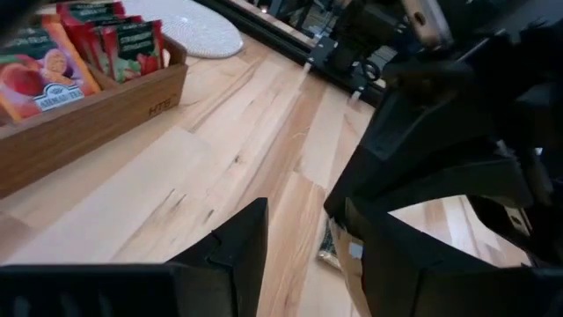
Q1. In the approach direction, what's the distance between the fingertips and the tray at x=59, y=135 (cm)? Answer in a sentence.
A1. The tray at x=59, y=135 lies ahead of the gripper tips, along the gripper axis, by 9.2 cm.

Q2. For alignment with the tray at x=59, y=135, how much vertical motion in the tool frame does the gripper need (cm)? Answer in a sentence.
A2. The up/down move of the end effector in its own frame that lines it up with the tray at x=59, y=135 is 0.6 cm up.

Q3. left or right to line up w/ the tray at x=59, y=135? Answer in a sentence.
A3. The side of the gripper that the tray at x=59, y=135 is on is the left.

